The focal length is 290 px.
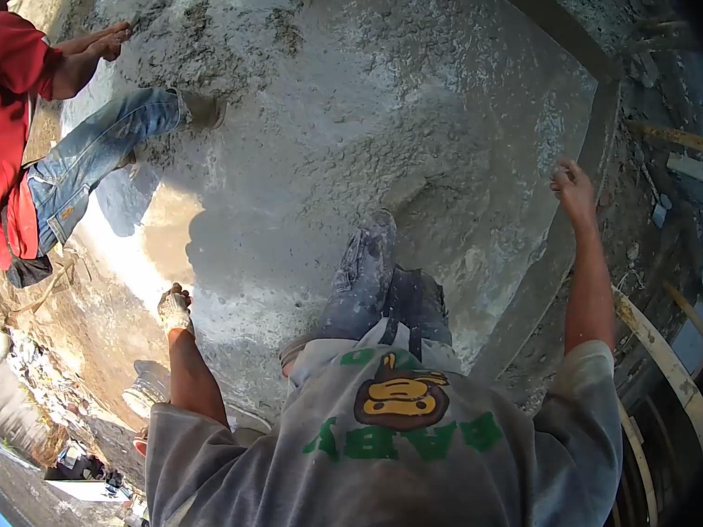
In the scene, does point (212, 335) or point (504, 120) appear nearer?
point (504, 120)

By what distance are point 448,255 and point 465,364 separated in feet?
2.16

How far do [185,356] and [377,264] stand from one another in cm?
40.8

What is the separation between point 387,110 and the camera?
0.90m

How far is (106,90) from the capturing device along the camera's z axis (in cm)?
88.2

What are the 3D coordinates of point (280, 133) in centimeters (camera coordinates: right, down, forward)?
(-25.9, -48.9, 96.6)

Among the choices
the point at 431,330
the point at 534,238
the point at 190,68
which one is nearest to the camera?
the point at 431,330

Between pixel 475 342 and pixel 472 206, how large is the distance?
699 mm

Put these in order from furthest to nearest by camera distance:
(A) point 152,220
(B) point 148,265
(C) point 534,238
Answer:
(B) point 148,265 → (A) point 152,220 → (C) point 534,238

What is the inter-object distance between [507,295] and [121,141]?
153.1cm

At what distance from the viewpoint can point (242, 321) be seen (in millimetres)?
1374

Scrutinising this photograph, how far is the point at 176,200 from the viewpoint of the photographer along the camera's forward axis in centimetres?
110.1

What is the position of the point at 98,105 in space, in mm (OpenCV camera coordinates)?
(-1418, -906, 941)

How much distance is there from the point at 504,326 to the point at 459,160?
2.502 ft

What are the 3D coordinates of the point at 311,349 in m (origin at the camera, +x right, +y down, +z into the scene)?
(-0.069, 0.155, 0.497)

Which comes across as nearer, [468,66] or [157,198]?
[468,66]

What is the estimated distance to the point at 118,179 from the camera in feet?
3.56

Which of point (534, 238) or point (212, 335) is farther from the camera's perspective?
point (212, 335)

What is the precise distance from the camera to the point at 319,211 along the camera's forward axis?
1.11 m

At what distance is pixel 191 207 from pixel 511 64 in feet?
4.83

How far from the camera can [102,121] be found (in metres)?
0.40

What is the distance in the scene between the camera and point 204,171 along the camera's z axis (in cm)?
104.1

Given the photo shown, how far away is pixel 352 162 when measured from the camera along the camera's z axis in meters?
1.01
